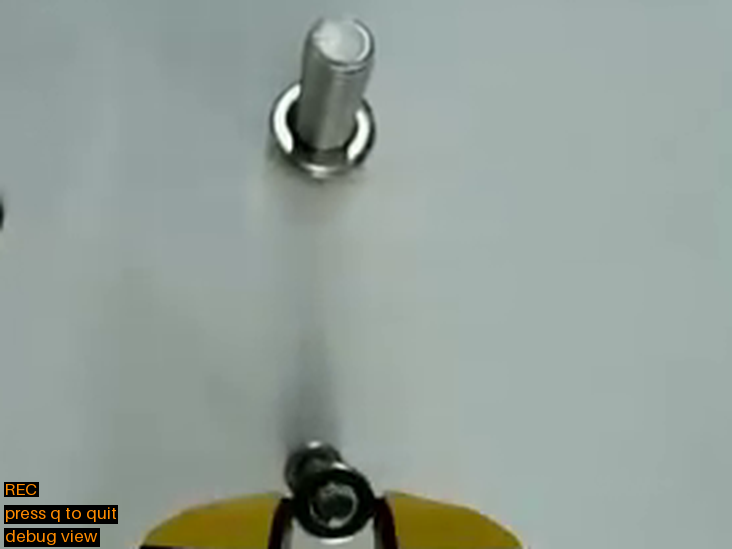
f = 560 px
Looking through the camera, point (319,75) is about 14.3 centimetres away.
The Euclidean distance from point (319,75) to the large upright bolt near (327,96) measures 0.8 centimetres.
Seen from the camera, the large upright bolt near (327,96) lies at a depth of 15.0 centimetres.
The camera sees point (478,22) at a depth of 22.4 centimetres.
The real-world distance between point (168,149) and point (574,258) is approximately 15.7 centimetres.
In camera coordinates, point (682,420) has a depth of 20.3 centimetres.
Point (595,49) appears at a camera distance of 23.3 centimetres.
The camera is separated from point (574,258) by 20.8 centimetres.
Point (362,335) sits 18.9 centimetres from the camera.
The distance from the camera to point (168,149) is 19.0 centimetres.
